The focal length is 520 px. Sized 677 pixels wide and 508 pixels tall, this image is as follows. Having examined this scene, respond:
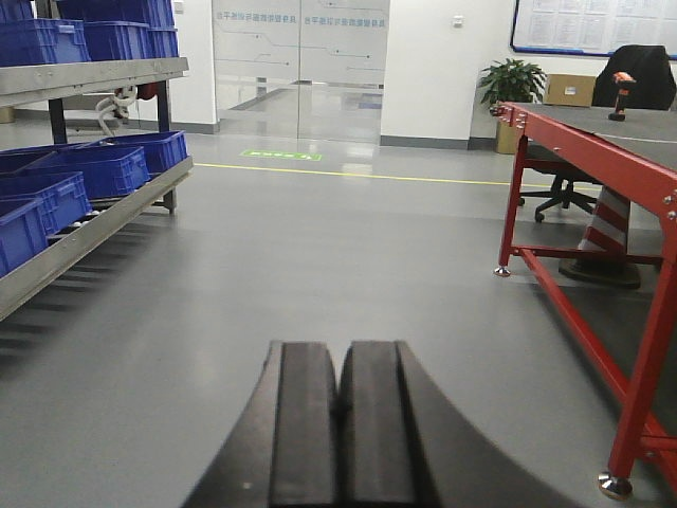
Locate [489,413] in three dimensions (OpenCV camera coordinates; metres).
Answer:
(0.460, 0.536, 1.616)

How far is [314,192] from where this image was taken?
388.0 centimetres

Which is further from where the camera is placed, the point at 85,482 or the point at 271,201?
the point at 271,201

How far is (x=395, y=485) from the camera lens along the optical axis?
7.1cm

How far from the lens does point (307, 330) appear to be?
202.8 centimetres

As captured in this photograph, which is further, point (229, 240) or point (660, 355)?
point (229, 240)

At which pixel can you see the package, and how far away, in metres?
(571, 89), 2.779 metres

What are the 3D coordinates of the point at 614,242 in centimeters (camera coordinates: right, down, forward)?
(131.2, 2.0, 251.9)

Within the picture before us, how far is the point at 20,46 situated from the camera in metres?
1.397

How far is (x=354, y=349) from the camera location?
111 millimetres

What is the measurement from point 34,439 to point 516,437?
126.8 centimetres

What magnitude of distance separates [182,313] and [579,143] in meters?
1.484

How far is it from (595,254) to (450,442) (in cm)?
274.2

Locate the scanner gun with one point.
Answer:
(621, 89)

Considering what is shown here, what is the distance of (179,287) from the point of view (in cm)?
209.4

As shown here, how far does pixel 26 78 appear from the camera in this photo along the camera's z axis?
1253mm

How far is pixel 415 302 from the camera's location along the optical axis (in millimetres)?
2283

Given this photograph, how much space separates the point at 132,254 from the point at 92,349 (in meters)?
0.822

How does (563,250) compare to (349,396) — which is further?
(563,250)
